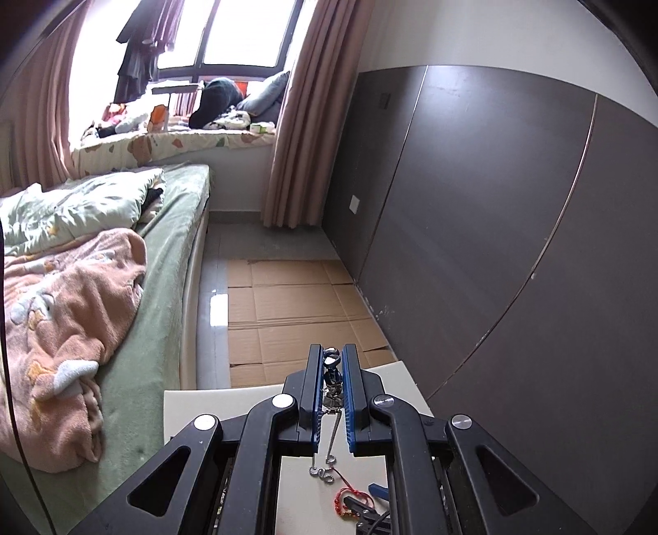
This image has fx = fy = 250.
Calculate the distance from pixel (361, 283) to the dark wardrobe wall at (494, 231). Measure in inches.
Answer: It comes to 32.0 inches.
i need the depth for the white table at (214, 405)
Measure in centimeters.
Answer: About 32.8 centimeters from the camera.
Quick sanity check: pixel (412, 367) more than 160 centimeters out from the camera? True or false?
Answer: false
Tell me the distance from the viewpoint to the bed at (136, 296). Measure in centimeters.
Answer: Around 41.2 centimeters.
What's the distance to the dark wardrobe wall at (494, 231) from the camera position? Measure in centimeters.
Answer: I'd estimate 60.1 centimeters.
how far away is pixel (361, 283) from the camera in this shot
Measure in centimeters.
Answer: It's about 134.3 centimeters away.
